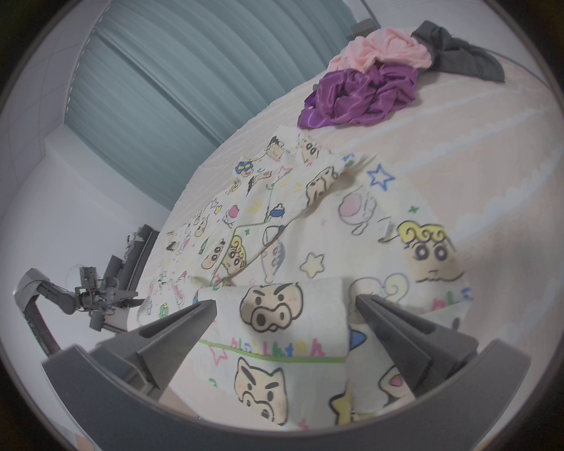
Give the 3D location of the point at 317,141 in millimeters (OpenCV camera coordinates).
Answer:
(58, -135, 222)

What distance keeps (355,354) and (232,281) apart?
14.3cm

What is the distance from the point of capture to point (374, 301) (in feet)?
0.232

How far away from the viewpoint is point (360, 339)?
6.7cm

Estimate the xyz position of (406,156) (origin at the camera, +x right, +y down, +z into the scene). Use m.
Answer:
(0.122, -0.067, 0.114)

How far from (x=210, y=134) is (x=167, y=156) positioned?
25.49 inches

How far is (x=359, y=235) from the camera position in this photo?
0.109 meters

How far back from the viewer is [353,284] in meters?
0.090

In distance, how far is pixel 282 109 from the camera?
0.550 m

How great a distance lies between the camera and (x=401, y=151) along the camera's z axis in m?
0.121

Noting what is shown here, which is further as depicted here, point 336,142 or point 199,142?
point 199,142

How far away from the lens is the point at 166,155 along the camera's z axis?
146.8cm

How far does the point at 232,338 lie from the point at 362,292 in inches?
4.14

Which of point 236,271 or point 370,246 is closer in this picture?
point 370,246

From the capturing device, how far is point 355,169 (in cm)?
13.4

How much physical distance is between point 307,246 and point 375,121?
0.193 metres

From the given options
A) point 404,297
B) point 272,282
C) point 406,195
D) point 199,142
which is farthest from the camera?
point 199,142

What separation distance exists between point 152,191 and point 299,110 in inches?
99.03

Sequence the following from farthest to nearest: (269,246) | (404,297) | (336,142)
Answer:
(336,142) > (269,246) > (404,297)

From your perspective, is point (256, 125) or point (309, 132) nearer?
point (309, 132)

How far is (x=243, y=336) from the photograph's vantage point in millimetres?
98

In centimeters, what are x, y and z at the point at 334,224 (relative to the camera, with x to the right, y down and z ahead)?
(4.6, -0.1, 12.8)
